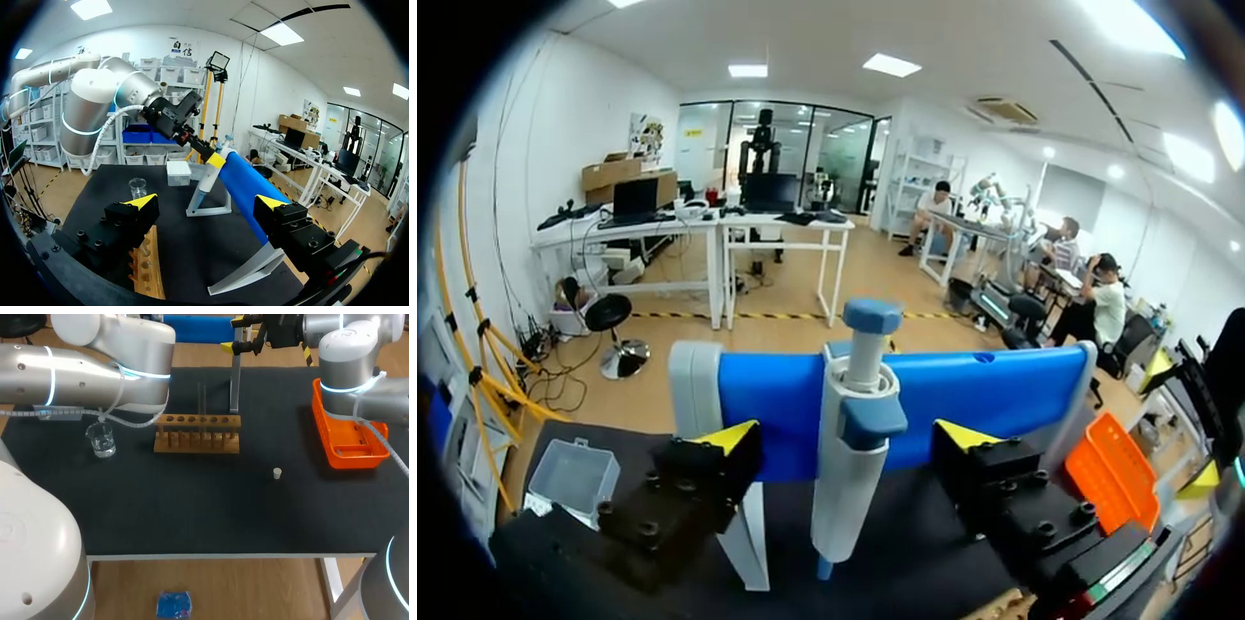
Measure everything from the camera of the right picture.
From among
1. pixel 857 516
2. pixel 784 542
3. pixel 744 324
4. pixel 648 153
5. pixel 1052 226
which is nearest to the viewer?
pixel 857 516

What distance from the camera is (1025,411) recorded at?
152 mm

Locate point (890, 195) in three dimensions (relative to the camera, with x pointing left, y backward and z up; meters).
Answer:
(-0.800, -4.207, 2.131)

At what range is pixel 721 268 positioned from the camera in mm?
1774

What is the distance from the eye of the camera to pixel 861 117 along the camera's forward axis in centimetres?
447.7

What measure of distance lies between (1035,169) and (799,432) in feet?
22.516

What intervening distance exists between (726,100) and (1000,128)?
16.354ft

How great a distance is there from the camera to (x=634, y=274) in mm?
2016

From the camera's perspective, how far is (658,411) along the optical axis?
1111mm

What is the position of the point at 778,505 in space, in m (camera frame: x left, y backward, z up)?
(0.078, -0.273, -0.222)

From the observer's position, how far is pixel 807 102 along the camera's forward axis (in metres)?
4.035

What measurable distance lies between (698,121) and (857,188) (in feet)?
12.053

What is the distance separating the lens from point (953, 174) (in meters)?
4.078

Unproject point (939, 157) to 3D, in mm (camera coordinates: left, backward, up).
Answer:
(-1644, -3896, 2858)

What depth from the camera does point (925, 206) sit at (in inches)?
136.73

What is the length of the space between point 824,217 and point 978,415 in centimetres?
161.3

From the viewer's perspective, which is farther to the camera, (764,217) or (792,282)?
(792,282)

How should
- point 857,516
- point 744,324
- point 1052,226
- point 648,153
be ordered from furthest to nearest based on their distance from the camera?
1. point 1052,226
2. point 648,153
3. point 744,324
4. point 857,516

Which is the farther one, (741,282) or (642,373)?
(741,282)

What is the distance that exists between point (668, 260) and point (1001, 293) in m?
3.524

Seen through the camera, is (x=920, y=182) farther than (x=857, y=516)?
Yes

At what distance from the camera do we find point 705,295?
2.057 metres

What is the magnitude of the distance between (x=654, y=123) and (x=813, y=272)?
368.1cm
